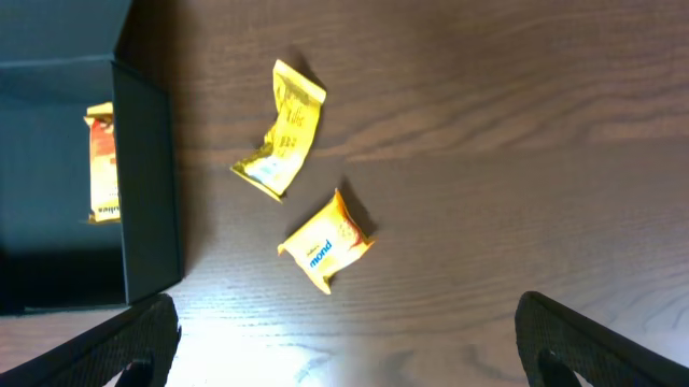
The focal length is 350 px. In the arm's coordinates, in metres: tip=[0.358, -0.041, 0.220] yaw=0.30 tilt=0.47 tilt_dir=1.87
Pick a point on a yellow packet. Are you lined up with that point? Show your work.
Yellow packet: at (269, 168)
Where the gripper would land: (342, 243)
Gap right in the picture ≈ -0.061 m
Gap up in the picture ≈ 0.063 m
Picture right, in the arm's axes = (cos(yaw), sin(yaw)) = (cos(0.30), sin(0.30)) = (0.955, 0.296)
Picture up, in the arm's axes = (-sin(yaw), cos(yaw)) = (-0.296, 0.955)
Move = gap right × picture right + gap up × picture up = -0.061 × (0.955, 0.296) + 0.063 × (-0.296, 0.955) = (-0.077, 0.042) m
New position = tip + move = (0.358, -0.041) + (-0.077, 0.042) = (0.281, 0.001) m
Distance to move = √((-0.077)² + 0.042²) = 0.088 m
Lined up (within 0.02 m)? 0.088 ≥ 0.02, so no
